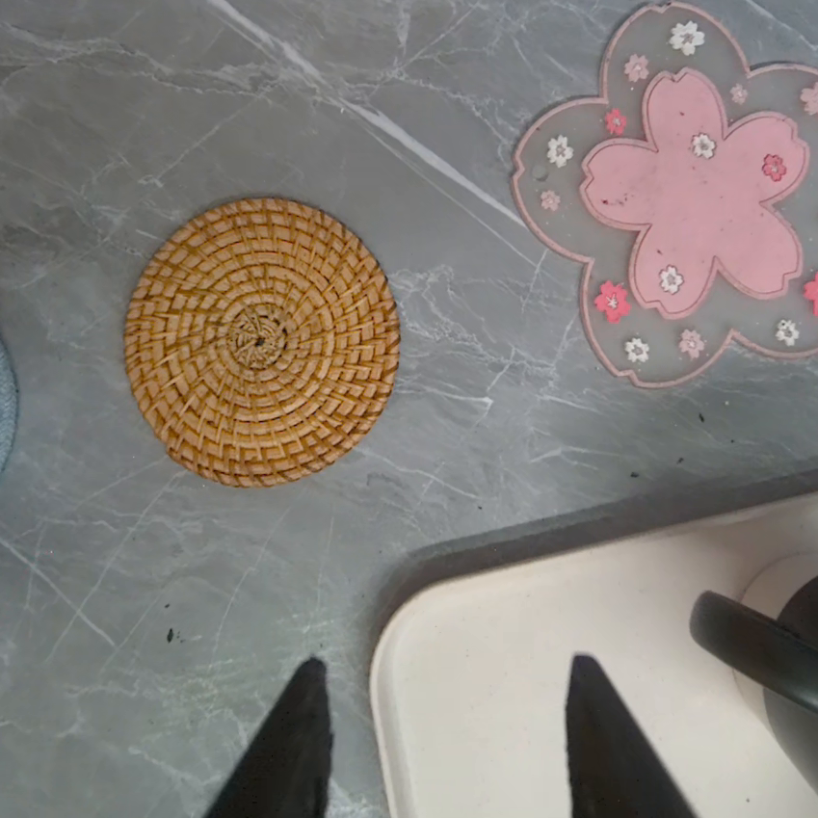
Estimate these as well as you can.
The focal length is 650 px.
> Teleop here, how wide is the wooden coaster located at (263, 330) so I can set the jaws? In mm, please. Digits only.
107
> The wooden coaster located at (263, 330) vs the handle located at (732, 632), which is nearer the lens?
handle
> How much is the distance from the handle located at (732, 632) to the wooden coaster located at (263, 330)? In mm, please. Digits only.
190
